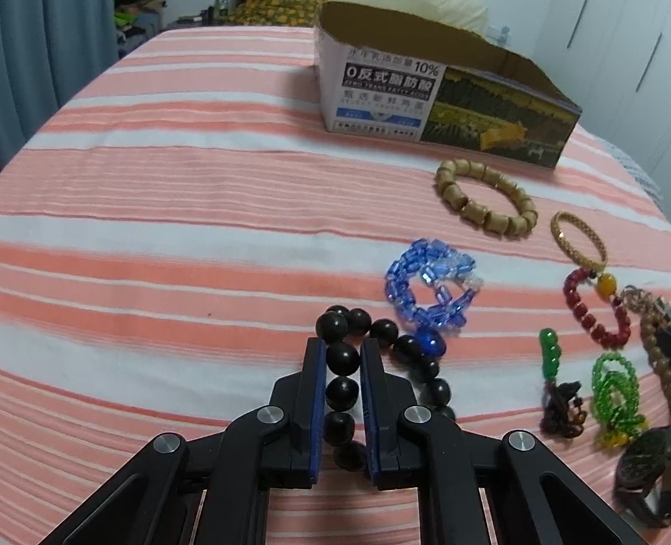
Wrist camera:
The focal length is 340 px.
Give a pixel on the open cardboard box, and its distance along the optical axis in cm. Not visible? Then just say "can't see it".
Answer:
(444, 86), 24.5 cm
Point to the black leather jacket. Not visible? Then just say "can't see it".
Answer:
can't see it
